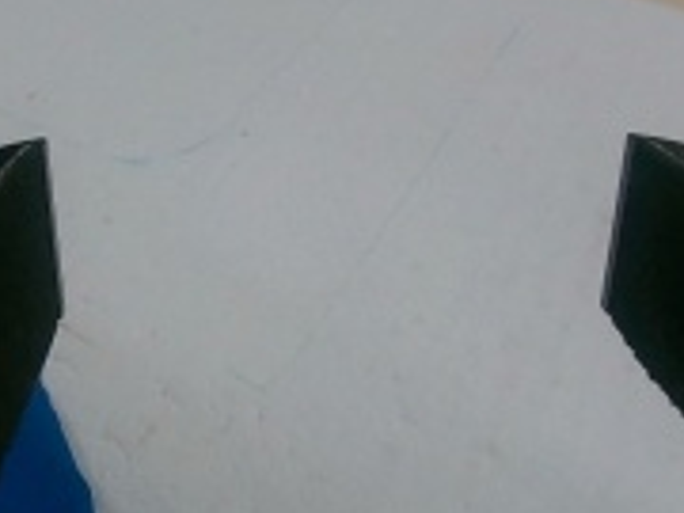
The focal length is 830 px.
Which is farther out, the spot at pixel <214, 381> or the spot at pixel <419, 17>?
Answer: the spot at pixel <419, 17>
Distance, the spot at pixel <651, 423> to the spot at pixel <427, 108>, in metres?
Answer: about 0.137 m
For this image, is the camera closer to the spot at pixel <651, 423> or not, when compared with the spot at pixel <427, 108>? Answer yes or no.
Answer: yes
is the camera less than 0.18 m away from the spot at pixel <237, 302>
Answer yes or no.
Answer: no
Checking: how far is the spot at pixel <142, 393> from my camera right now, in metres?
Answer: about 0.226 m
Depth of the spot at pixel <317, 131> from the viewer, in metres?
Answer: about 0.300 m
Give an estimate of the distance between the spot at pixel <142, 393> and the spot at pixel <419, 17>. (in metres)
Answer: about 0.207 m
